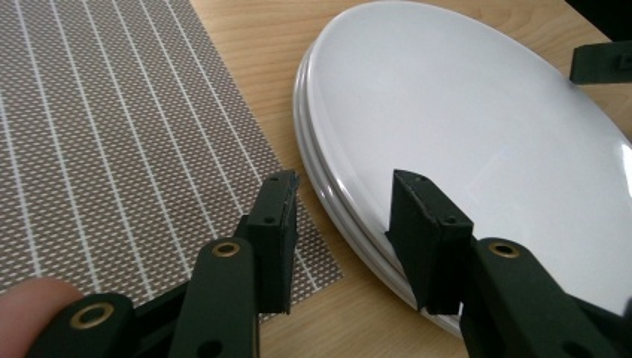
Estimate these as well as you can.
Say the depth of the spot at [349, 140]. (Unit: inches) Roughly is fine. The spot at [349, 140] sits about 5 in away.
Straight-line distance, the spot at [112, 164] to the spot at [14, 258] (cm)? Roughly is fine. Somewhere around 4 cm.
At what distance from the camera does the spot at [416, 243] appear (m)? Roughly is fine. Approximately 0.08 m.
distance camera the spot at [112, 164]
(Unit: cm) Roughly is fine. Maybe 12 cm.
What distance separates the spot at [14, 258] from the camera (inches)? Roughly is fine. It's roughly 4 in from the lens.
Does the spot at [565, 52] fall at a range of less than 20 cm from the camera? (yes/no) no
